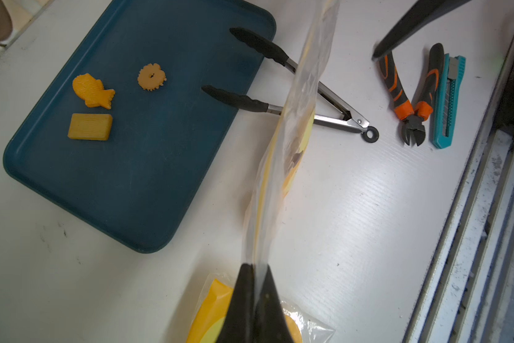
**Question:** Relative move from jaws to the fish at (92, 90) in cm? Digits only. Positive means right and up and forward.
**Answer:** (-23.7, 3.4, 24.6)

**Question:** What distance lies between the rectangle at (90, 127) and the tips of the gripper in cm? Digits only.
**Answer:** 31.7

**Question:** how much further does the gripper need to advance to be level with the flower at (152, 76)
Report lengths in cm. Digits only.
**Answer:** 26.7

**Question:** Q: lateral offset of the flower at (152, 76) from the end effector's fingertips. Report lengths in cm. Digits only. Use signs: + is right.
**Answer:** -15.6

